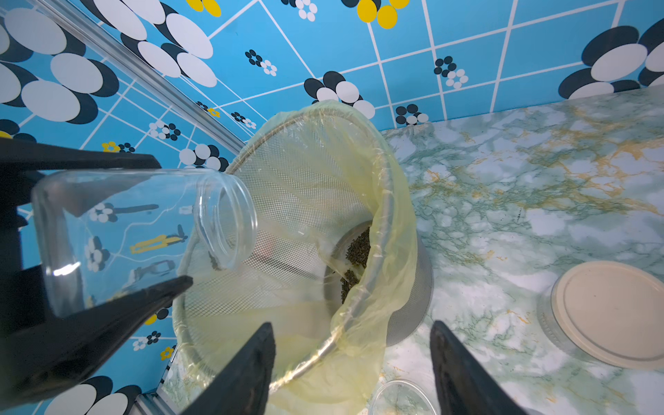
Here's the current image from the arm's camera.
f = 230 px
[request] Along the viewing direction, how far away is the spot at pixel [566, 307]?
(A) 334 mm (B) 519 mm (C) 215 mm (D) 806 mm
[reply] (C) 215 mm
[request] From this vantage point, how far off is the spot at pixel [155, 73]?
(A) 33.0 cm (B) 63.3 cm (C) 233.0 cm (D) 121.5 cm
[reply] (B) 63.3 cm
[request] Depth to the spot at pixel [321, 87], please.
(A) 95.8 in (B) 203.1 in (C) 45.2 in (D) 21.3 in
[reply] (D) 21.3 in
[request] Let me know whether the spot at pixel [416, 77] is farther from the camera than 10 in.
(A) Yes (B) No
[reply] (A) Yes
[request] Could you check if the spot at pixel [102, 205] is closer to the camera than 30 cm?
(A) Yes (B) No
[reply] (A) Yes
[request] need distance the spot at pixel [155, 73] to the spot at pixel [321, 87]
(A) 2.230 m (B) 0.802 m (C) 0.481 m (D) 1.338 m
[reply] (C) 0.481 m
